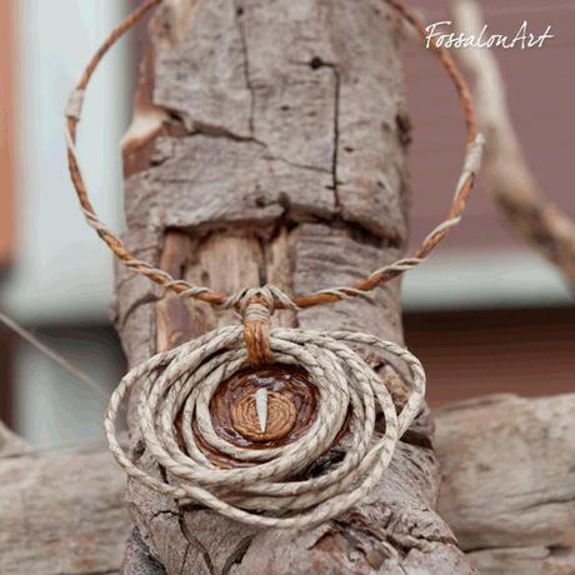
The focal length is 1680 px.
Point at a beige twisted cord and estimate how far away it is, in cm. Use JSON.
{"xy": [273, 464], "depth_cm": 48.2}
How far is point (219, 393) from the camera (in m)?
0.514
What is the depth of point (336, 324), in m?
0.596
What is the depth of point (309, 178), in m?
0.641
